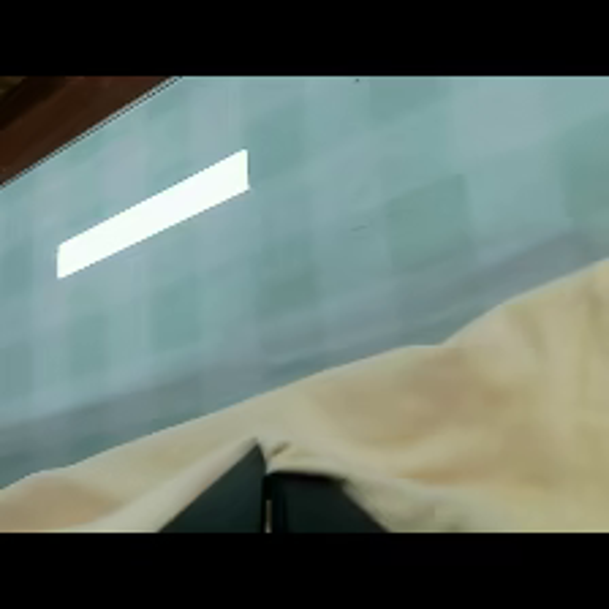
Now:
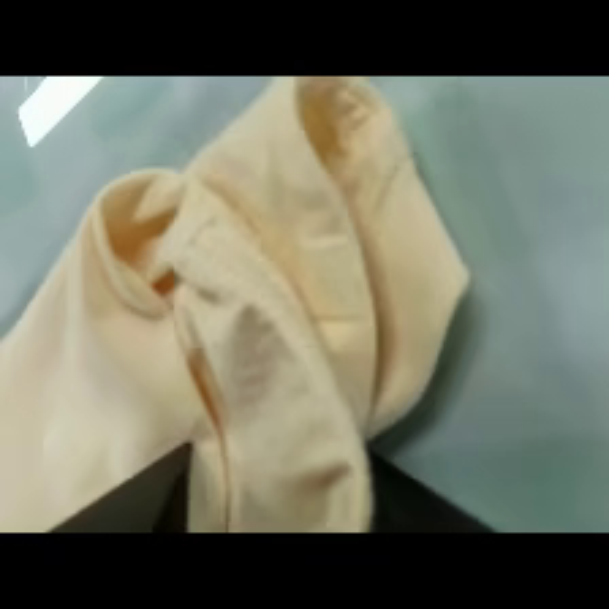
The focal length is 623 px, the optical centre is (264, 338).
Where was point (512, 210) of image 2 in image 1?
out of view
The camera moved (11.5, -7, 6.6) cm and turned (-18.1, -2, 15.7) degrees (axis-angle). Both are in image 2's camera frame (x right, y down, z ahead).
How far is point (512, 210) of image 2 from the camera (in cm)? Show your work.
In image 1: out of view, so can't triangulate
Depth ≈ 13.1 cm
